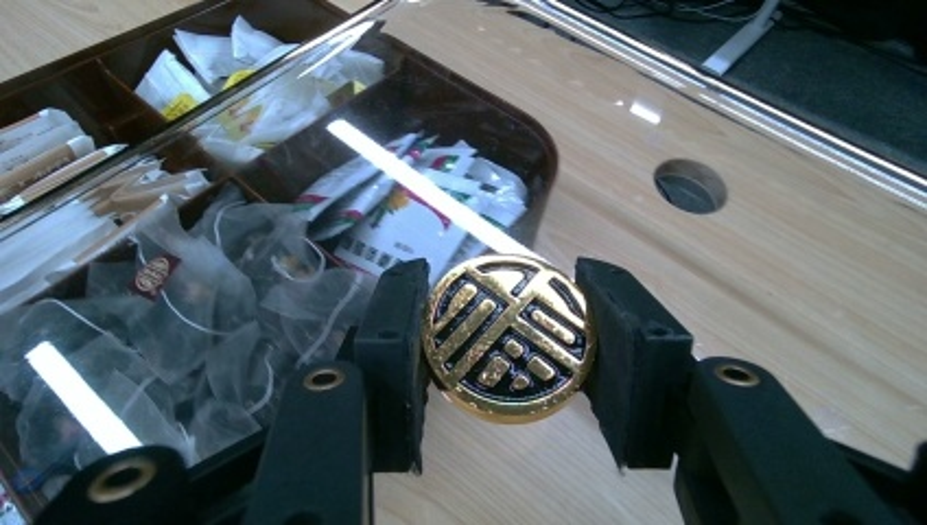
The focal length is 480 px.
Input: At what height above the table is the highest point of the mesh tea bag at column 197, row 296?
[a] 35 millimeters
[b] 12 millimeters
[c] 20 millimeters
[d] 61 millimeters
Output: [d] 61 millimeters
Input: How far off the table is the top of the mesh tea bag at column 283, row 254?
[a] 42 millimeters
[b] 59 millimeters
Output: [b] 59 millimeters
